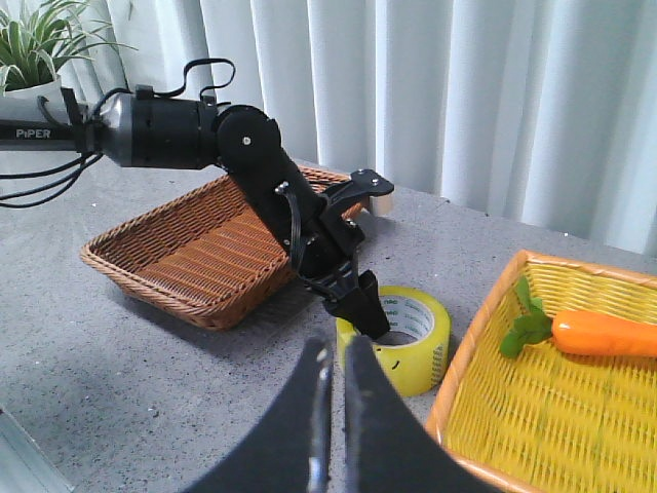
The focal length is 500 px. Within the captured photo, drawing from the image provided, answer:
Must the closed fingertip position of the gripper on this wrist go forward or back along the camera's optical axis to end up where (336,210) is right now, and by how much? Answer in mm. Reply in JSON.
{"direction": "forward", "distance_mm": 322}

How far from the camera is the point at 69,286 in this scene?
2.168ft

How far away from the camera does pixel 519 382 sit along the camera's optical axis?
460 millimetres

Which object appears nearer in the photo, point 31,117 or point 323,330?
point 31,117

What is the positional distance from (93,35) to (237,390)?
101.6 centimetres

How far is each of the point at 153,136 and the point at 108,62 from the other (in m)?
1.079

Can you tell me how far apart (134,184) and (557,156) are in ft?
2.365

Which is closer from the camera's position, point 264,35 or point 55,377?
point 55,377

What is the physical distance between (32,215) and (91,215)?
0.108m

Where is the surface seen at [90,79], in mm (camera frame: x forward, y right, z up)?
(1384, -660, 426)

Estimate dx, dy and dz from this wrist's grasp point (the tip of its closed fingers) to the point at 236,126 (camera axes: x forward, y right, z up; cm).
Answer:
(27.6, -7.6, 11.7)

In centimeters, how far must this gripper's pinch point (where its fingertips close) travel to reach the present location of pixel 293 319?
46.0

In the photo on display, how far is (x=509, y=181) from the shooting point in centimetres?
78.1

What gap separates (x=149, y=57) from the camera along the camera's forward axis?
1183 mm

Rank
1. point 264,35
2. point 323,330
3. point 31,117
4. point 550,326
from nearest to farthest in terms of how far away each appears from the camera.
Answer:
point 31,117 → point 550,326 → point 323,330 → point 264,35

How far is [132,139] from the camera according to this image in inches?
14.61

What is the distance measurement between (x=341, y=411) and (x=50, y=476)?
429mm

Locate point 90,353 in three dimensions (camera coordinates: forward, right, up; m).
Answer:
(0.545, -0.260, -0.127)

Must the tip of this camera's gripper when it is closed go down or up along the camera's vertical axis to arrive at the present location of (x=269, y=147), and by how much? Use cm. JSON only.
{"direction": "up", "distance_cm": 10.4}

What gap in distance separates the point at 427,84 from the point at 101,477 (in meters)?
0.661

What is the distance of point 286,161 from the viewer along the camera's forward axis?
1.387 feet

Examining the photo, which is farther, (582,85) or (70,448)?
(582,85)

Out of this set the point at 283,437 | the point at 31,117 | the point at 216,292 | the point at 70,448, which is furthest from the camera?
the point at 216,292

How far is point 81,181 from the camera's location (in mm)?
972

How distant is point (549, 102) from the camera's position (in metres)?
0.664

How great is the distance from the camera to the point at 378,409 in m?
0.081

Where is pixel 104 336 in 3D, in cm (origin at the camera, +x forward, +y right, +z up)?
(56.9, -25.7, -11.3)
